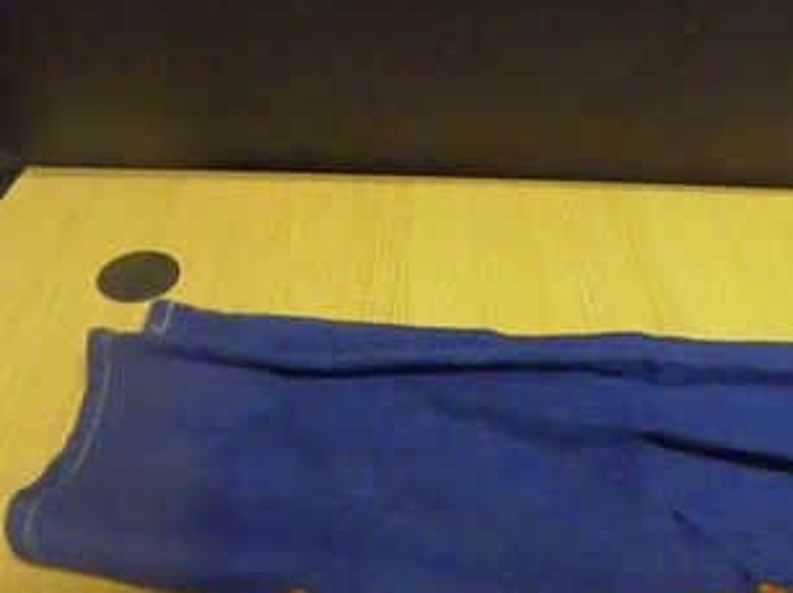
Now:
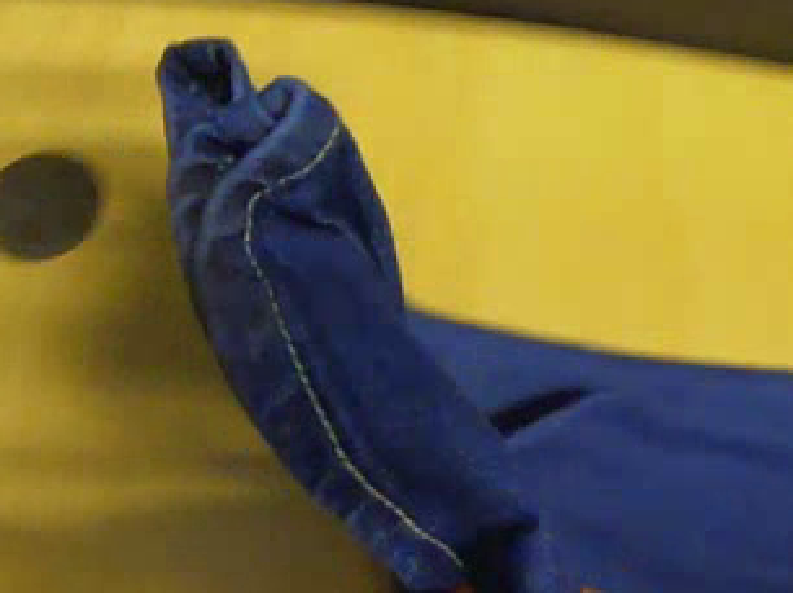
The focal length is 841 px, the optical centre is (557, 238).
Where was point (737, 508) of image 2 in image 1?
[582, 402]
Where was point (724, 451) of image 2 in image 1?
[570, 372]
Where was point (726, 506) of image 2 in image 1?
[575, 401]
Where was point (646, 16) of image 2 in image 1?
[506, 158]
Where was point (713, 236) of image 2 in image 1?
[566, 277]
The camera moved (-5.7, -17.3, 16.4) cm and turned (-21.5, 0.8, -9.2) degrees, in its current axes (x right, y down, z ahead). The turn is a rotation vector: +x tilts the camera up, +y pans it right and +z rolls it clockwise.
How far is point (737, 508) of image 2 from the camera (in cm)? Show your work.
In image 1: (582, 402)
Lens distortion: too large to triangulate
Estimated depth ≈ 27.2 cm
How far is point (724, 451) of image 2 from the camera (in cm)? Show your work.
In image 1: (570, 372)
Lens distortion: too large to triangulate
Estimated depth ≈ 28.3 cm
